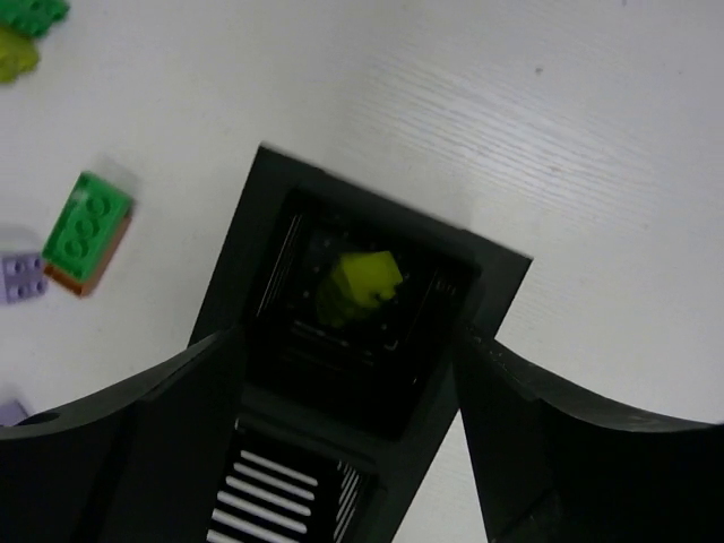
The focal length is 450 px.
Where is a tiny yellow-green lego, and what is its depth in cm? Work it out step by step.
Position in the image: (363, 279)
Opposite edges: (316, 302), (396, 266)
Size in pixels = sqrt((396 - 316)**2 + (302 - 266)**2) = 88 px
Actual size ~ 5.3 cm
Distance from the camera = focal length * actual size / size in pixels = 450 * 5.3 / 88 = 27.1 cm
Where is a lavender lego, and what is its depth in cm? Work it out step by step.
Position in the image: (24, 282)
Opposite edges: (23, 253), (23, 300)
Size in pixels = 300 - 253 = 47 px
Actual size ~ 3.0 cm
Distance from the camera = focal length * actual size / size in pixels = 450 * 3.0 / 47 = 28.7 cm
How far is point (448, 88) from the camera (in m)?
0.271
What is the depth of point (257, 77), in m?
0.276
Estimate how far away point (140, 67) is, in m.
0.280
